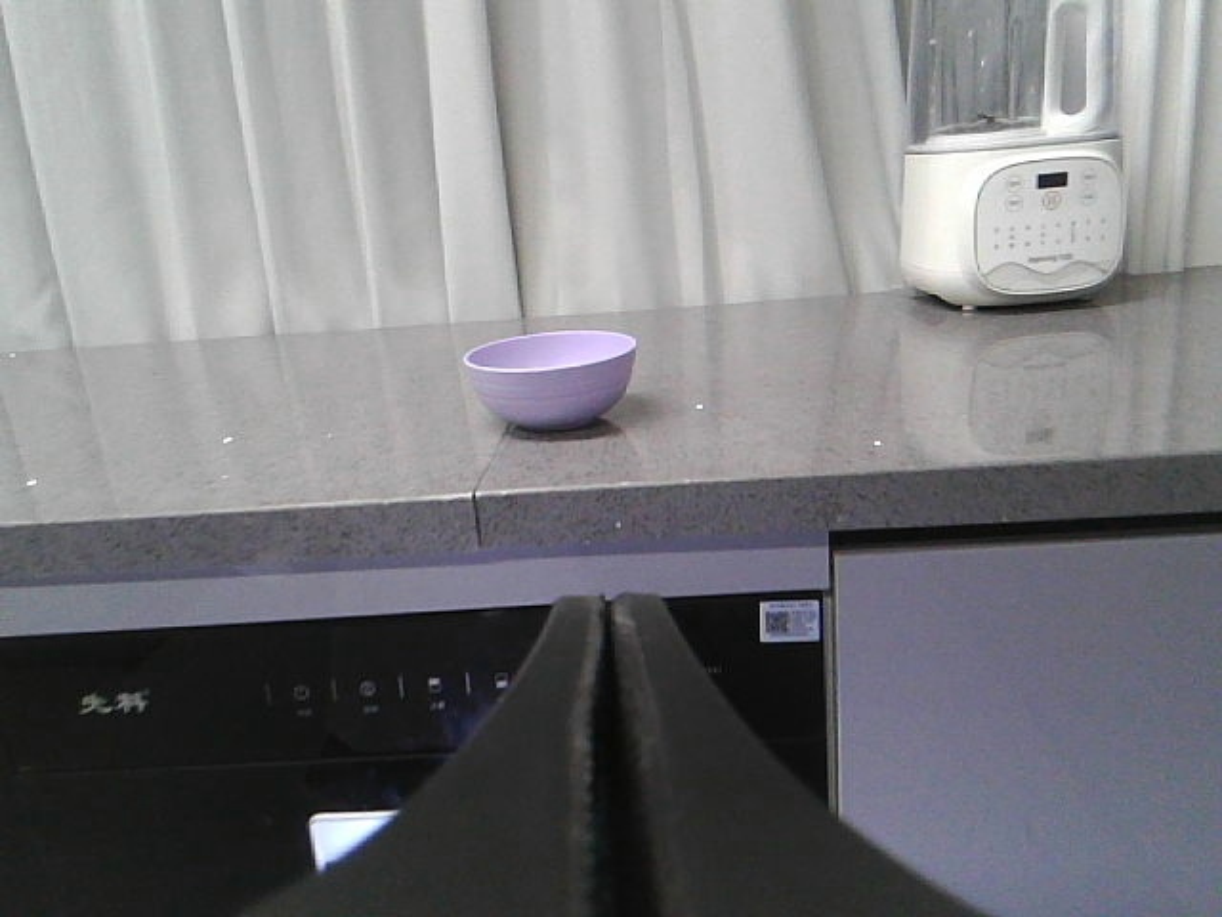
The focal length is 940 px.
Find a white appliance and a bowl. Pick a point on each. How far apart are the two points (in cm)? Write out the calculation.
White appliance: at (1012, 161), depth: about 93.0 cm
Bowl: at (554, 381), depth: about 66.8 cm
Gap across the image: about 49.1 cm
Depth gap = 93.0 - 66.8 = 26.2 cm
Straight-line distance = sqrt(gap across the image^2 + depth gap^2) = sqrt(49.1^2 + 26.2^2) = 55.7 cm
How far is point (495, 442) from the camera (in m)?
0.701
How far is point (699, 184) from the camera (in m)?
1.175
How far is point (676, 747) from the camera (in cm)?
8.1
